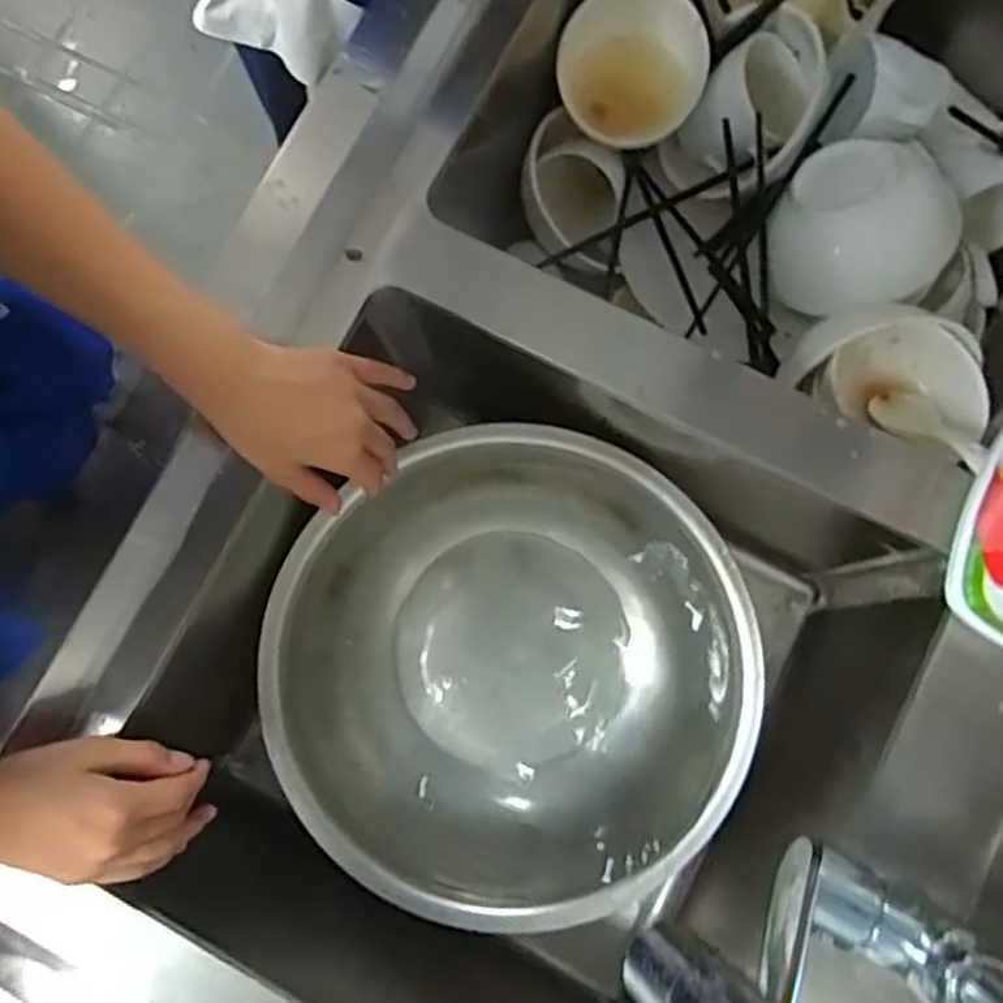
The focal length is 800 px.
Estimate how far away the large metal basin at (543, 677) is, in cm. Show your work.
Edge pixels: (511, 422), (511, 935)
Physical size ≈ 40.4 cm
Apparent size = 935 - 422 = 513 px
Distance from the camera = focal length · physical size / apparent size = 800 · 40.4 / 513 = 63.0 cm
